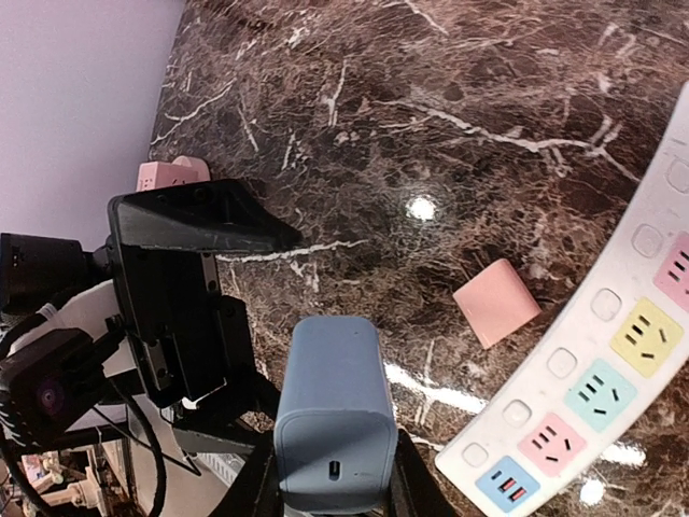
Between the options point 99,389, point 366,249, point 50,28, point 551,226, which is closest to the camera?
point 99,389

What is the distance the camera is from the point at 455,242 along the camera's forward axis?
254mm

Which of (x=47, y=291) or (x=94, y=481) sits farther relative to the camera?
(x=94, y=481)

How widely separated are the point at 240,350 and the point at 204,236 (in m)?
0.102

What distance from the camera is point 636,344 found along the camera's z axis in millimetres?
149

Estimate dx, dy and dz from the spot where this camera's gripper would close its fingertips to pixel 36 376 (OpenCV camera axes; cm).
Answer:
(-11.6, -0.7, 1.2)

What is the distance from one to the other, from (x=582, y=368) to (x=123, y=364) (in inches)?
9.97

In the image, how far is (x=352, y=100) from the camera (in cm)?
31.6

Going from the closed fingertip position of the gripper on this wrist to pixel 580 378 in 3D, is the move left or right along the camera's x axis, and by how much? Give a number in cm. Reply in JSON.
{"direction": "right", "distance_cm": 13.8}

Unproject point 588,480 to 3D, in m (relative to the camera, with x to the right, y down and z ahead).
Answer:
(0.172, 0.150, 0.178)

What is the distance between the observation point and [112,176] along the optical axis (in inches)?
24.98

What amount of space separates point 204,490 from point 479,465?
1.568 feet

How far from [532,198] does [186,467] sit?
2.007 ft

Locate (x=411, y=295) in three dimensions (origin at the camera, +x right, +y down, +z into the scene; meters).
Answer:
(0.059, 0.027, 0.276)

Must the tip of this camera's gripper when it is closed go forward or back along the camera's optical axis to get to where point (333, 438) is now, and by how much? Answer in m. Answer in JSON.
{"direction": "back", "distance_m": 0.021}

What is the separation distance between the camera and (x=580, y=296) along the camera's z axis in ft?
0.565

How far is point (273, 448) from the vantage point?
0.268 ft

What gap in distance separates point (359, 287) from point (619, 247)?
0.667 feet

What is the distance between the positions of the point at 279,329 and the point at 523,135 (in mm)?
286

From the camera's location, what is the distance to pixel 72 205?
1.900ft

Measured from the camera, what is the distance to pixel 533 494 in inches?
6.98

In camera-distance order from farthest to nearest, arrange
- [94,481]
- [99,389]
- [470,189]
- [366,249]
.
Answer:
[94,481], [366,249], [470,189], [99,389]

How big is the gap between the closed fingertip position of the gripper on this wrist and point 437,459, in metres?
0.172

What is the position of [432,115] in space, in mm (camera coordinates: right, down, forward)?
(76, -112, 265)

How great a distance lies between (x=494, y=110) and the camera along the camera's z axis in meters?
0.233

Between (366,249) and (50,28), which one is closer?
(366,249)

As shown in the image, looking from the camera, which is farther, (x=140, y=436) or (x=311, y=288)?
(x=140, y=436)
